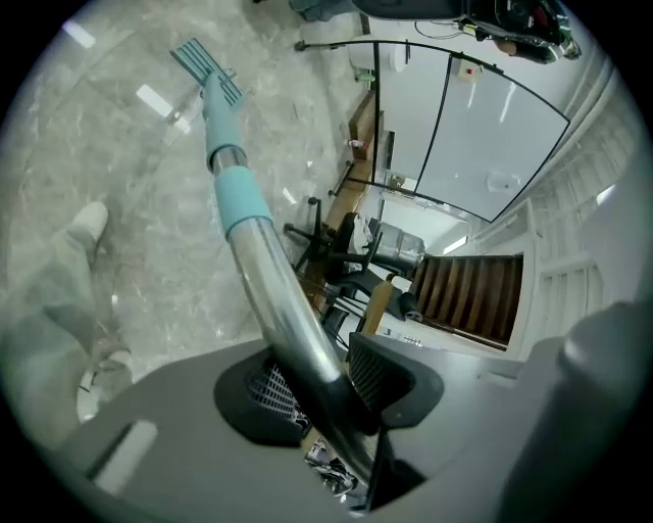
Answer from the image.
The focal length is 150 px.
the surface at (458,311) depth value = 2.0 m.
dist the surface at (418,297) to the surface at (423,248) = 1.2 m.
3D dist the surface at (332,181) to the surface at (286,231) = 0.8 m.
